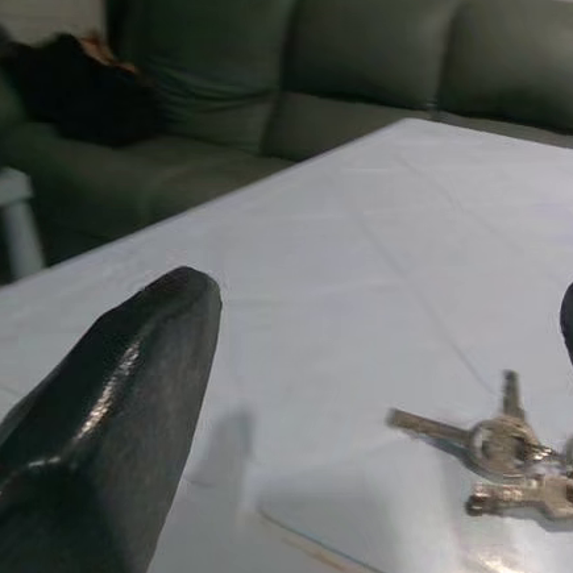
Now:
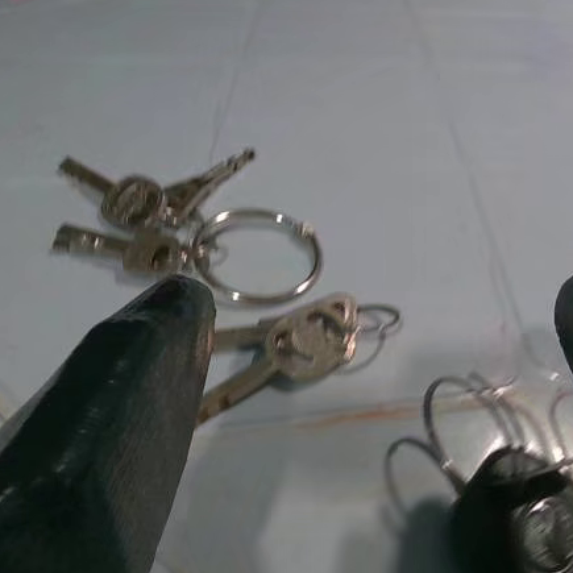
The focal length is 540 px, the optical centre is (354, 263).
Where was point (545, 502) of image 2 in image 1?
out of view
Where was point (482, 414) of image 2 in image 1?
out of view
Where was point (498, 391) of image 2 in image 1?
out of view
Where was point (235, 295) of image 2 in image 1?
out of view
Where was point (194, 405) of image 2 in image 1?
on the gripper
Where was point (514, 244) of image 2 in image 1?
out of view
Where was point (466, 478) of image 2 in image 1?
out of view
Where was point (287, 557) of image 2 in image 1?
out of view
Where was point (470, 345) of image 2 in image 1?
out of view
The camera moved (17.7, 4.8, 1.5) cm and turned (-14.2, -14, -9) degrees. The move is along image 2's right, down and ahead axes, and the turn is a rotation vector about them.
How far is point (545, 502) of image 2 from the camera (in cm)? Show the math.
Same point in image 1: out of view, so can't triangulate
Depth by eye ≈ 11.5 cm
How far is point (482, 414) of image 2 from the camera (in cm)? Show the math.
Same point in image 1: out of view, so can't triangulate
Depth by eye ≈ 14.5 cm
